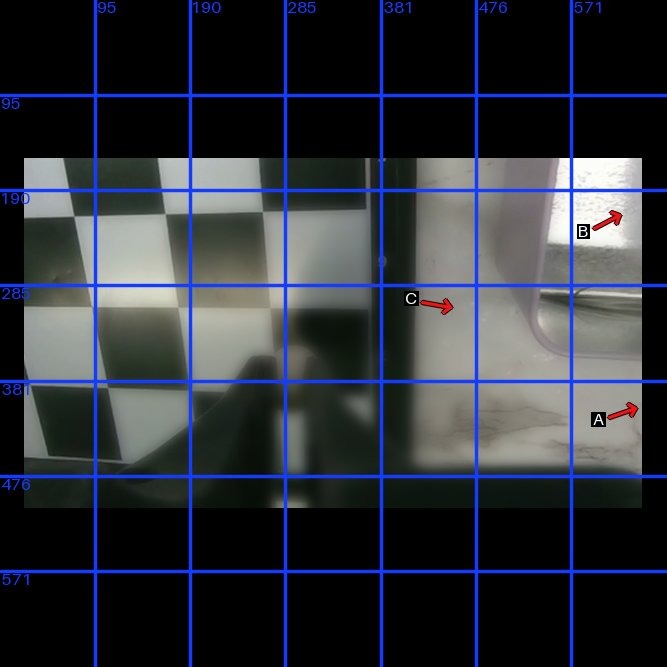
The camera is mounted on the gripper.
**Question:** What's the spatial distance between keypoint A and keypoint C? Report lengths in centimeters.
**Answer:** 7.4 centimeters

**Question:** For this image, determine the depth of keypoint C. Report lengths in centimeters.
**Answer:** 18.8 centimeters

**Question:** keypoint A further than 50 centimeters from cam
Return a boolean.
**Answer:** false

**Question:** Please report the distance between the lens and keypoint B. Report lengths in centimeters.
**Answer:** 16.8 centimeters

